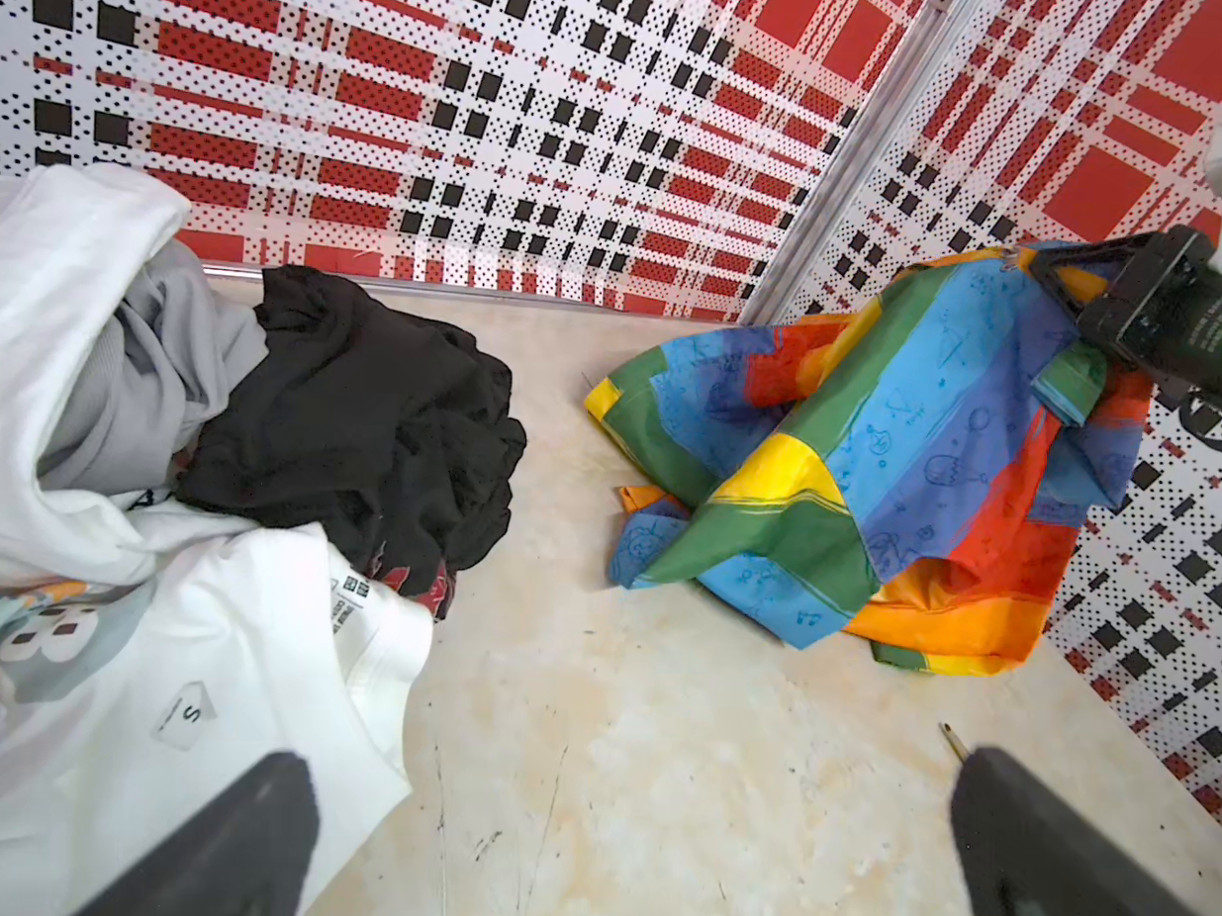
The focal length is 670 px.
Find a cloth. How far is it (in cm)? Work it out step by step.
Location: (887, 484)
Edges: (611, 575), (1145, 411)
Size in the image = sqrt((1145 - 611)^2 + (575 - 411)^2) = 559 px
Actual size: about 34.8 cm
Depth = focal length * actual size / size in the image = 670 * 34.8 / 559 = 41.7 cm
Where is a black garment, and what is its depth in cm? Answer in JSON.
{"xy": [365, 434], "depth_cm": 30.7}
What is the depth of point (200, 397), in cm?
28.8
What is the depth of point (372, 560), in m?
0.30
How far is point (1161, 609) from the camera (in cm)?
63.9
